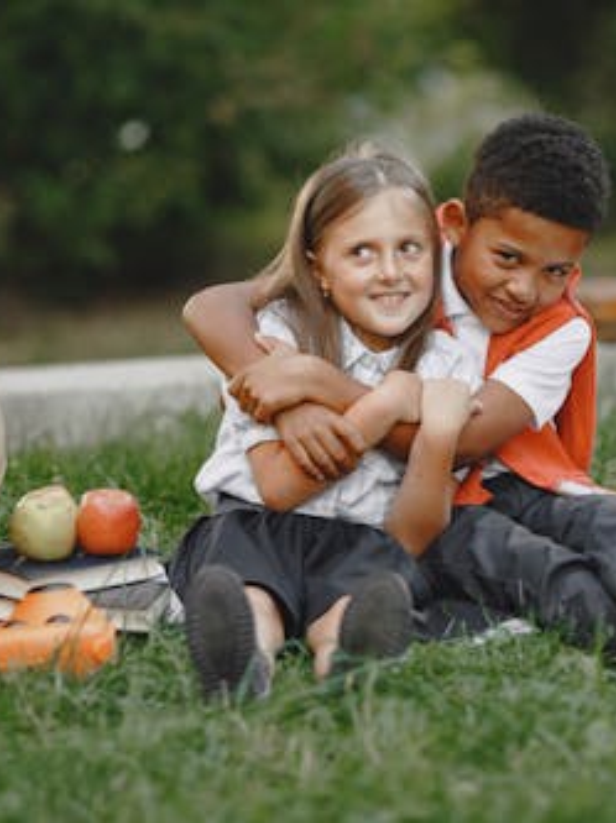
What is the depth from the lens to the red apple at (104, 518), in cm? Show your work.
Edge pixels: (108, 488), (108, 556)
True size across the view ≈ 14.7 cm
Apparent size = 556 − 488 = 68 px
Focal length ≈ 1610 px
Depth = focal length × true size / apparent size = 1610 × 14.7 / 68 = 348.0 cm
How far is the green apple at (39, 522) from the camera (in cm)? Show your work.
Edge pixels: (49, 485), (48, 561)
True size across the view ≈ 16.2 cm
Apparent size = √((49 − 48)² + (561 − 485)²) = 76 px
Depth = focal length × true size / apparent size = 1610 × 16.2 / 76 = 343.2 cm
